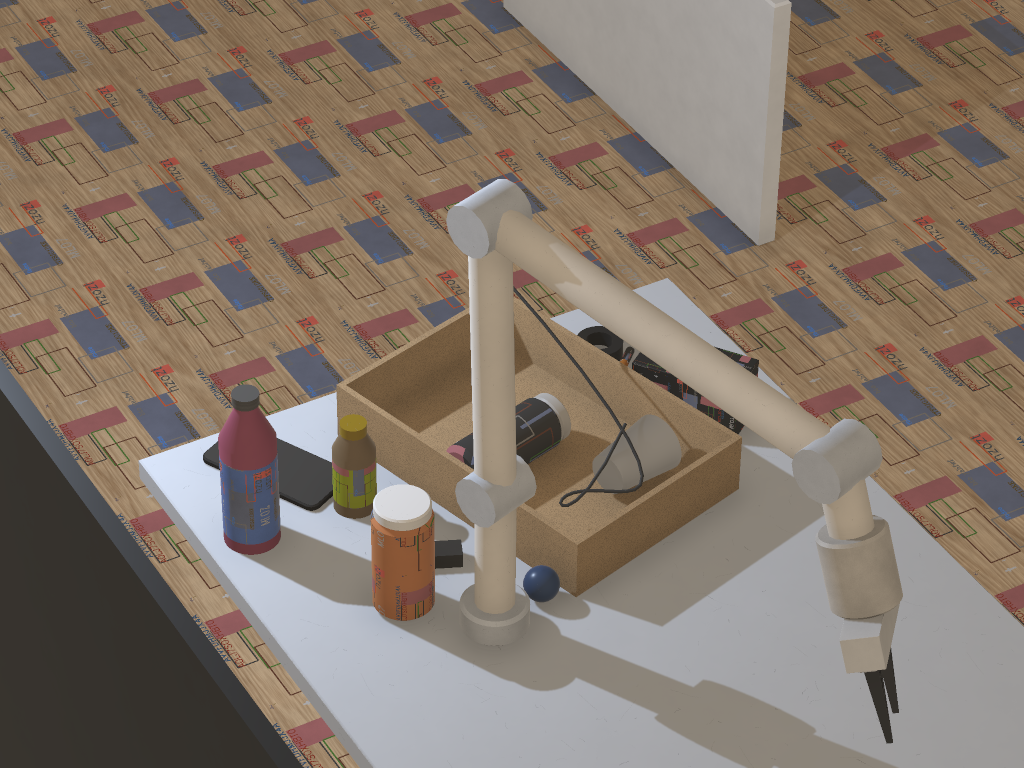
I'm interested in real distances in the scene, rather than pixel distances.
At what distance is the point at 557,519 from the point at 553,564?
0.337 ft

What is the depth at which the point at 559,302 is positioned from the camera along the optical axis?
212.00 inches

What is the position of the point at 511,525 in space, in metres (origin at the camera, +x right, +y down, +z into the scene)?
(-0.001, 0.146, 3.510)

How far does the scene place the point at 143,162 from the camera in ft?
18.627

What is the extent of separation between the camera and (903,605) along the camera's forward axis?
11.964ft

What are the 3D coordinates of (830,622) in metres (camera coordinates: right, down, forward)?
(0.340, 0.255, 3.624)

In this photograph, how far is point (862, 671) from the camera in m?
3.126

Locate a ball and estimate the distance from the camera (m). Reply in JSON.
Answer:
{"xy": [541, 583], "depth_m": 3.618}

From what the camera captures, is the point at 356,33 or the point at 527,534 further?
the point at 356,33

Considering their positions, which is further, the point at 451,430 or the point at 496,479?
the point at 451,430

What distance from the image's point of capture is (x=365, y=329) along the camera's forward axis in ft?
17.470

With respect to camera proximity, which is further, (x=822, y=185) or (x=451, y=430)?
(x=822, y=185)

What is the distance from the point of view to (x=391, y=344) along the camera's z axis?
5.295 metres

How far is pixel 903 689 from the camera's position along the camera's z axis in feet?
11.628

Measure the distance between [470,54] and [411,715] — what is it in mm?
2608

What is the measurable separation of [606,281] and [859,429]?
0.947ft

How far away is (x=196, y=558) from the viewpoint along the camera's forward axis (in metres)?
4.897

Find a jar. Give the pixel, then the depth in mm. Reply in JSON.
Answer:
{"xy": [403, 552], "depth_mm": 3551}

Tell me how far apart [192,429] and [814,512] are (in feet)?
5.218
